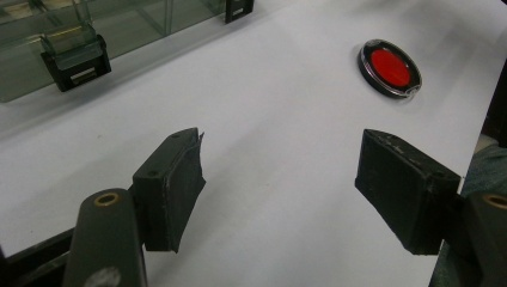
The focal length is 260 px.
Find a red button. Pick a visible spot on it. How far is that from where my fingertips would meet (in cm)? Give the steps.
Where the fingertips would meet: pixel (276, 148), depth ≈ 11.2 cm
Red button: pixel (391, 68), depth ≈ 22.8 cm
Ahead = object depth - fingertip depth = 22.8 - 11.2 = 11.6 cm
Right of the fingertips ≈ 11.2 cm
Down from the fingertips ≈ -6.8 cm
Straight-line distance = sqrt(ahead^2 + right^2 + down^2) = sqrt(11.6^2 + 11.2^2 + (-6.8)^2) = 17.5 cm
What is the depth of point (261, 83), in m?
0.182
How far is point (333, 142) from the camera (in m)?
0.179
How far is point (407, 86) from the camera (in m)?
0.221
